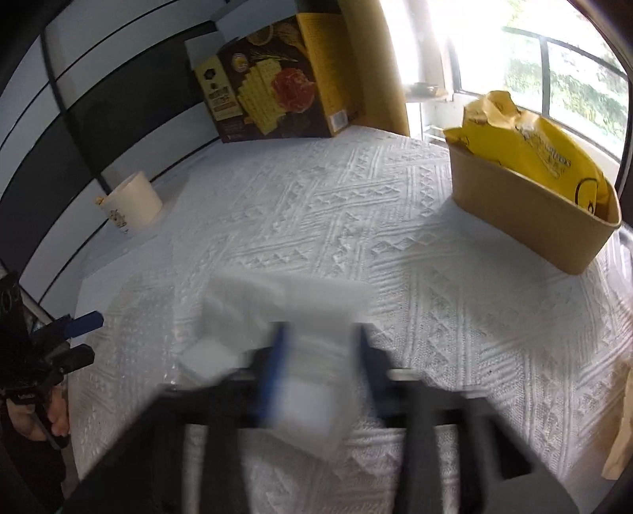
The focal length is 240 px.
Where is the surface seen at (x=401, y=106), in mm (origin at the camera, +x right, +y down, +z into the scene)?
(134, -260, 319)

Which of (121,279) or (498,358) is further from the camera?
(121,279)

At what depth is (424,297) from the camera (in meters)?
0.134

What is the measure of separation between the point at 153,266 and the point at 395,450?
0.289m

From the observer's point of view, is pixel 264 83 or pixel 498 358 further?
pixel 264 83

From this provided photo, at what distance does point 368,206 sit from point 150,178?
0.649m

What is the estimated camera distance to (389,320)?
131 millimetres

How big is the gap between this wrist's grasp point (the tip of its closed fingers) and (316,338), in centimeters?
0.7

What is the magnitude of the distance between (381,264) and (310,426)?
0.359ft

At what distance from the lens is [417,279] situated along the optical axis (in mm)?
143

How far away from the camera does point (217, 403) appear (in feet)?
0.210

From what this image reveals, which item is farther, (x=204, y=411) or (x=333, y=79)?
(x=333, y=79)

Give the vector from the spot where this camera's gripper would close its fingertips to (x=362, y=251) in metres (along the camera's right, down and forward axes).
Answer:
(0.029, -0.046, 0.043)

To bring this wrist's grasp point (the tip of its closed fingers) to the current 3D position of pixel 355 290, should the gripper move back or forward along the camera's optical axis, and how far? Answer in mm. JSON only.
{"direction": "forward", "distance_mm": 20}

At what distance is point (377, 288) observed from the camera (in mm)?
147

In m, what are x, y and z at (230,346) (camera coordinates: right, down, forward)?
(-0.058, 0.053, 0.144)

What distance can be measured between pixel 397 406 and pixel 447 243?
0.128 metres

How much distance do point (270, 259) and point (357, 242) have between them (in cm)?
6.9

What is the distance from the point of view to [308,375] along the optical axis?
12.1 centimetres

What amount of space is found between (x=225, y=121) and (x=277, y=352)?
1.724ft

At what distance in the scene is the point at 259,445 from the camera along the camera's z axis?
99 millimetres

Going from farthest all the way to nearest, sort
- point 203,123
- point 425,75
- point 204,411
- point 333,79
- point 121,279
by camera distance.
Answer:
point 425,75
point 203,123
point 333,79
point 121,279
point 204,411

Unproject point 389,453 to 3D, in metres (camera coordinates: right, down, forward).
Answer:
(0.032, 0.087, 0.083)

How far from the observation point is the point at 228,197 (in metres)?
0.289

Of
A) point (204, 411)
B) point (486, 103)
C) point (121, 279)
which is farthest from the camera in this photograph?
point (121, 279)

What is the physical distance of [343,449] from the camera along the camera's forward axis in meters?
0.090

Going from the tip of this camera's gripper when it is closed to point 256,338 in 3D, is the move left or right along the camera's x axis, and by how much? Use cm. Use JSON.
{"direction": "left", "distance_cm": 4.0}
